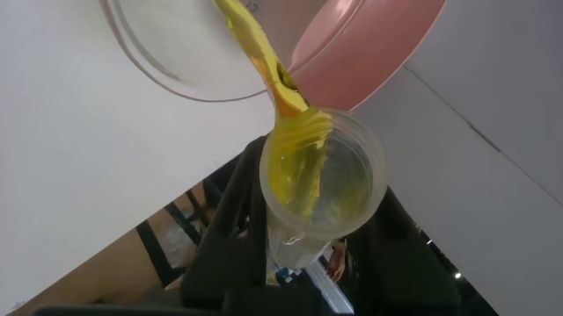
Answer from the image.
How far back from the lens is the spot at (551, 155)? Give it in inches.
Somewhere near 11.1 inches.

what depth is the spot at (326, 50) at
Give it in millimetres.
That's 257 millimetres.

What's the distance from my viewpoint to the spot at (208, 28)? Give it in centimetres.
I'd say 19.2 centimetres.

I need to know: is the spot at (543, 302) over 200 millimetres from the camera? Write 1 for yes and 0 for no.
1

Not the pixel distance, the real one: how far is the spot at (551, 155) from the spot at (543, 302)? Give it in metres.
roughly 0.266 metres

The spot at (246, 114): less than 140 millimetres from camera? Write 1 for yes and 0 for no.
0

